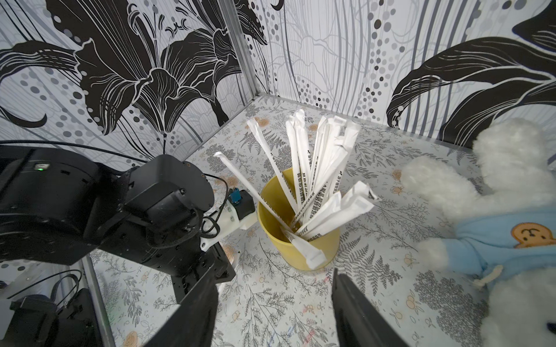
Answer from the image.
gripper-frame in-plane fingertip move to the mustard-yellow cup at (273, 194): left: 0.6 centimeters and down: 7.9 centimeters
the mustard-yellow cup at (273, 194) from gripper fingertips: 21.6 centimeters
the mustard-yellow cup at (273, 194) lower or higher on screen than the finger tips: higher
